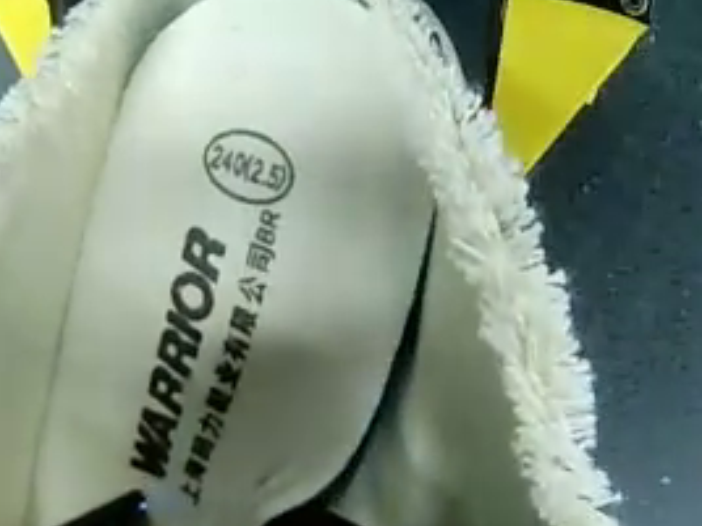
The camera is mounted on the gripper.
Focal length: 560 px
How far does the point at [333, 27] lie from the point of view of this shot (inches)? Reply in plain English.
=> The range from the camera to the point at [333, 27] is 3.2 inches.
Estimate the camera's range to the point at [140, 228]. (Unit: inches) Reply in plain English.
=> The point at [140, 228] has a depth from the camera of 3.4 inches.
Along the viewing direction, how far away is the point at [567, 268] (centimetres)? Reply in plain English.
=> The point at [567, 268] sits 10.4 centimetres from the camera.
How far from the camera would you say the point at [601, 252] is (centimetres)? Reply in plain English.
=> From where the picture was taken, the point at [601, 252] is about 10.2 centimetres away.
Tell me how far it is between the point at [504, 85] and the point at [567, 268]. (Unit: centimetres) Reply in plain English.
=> Measured in 3D, the distance from the point at [504, 85] to the point at [567, 268] is 4.4 centimetres.
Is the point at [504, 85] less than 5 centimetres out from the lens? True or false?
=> false
